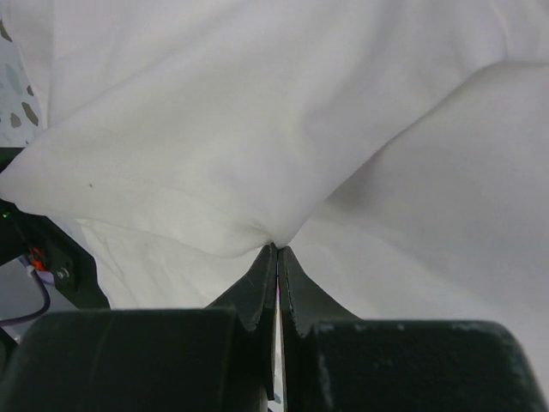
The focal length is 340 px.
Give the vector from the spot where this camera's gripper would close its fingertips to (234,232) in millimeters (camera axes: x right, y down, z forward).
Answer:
(-20, -8, 5)

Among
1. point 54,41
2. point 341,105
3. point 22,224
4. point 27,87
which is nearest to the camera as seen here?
point 341,105

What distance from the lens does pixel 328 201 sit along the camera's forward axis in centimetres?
17.5

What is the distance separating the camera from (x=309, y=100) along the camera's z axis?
0.441 feet

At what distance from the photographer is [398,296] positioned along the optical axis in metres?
0.181

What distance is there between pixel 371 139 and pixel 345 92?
0.023 metres

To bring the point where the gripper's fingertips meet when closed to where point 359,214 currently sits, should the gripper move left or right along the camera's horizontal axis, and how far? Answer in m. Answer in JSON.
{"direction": "right", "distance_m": 0.041}

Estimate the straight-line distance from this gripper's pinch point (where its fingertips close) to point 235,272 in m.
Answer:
0.102

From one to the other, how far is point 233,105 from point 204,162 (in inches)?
1.14

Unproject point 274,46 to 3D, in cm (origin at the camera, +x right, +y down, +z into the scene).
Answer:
(-0.3, -6.4, 13.1)

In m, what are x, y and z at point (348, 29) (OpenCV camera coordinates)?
(0.024, -0.066, 0.121)

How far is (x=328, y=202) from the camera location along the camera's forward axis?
0.576 ft

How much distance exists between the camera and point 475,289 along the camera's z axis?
0.156 metres

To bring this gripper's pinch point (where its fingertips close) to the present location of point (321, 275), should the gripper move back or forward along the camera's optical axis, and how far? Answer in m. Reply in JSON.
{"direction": "forward", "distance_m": 0.052}

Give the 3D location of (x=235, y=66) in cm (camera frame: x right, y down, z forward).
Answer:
(-1.9, -5.9, 13.7)

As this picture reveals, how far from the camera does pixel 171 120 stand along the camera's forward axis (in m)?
0.150

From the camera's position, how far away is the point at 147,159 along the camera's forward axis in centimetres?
15.9

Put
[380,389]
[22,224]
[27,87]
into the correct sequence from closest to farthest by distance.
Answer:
[380,389], [27,87], [22,224]

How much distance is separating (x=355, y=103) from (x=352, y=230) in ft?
0.224

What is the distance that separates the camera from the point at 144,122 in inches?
5.93

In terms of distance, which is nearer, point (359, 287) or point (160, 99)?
point (160, 99)

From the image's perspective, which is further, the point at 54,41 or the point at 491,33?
the point at 54,41

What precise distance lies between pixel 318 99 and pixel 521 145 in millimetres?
76

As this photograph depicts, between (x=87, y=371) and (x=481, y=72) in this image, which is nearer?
(x=87, y=371)

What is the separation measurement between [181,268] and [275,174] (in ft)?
0.537

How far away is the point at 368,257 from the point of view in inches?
7.04

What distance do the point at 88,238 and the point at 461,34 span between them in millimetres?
353
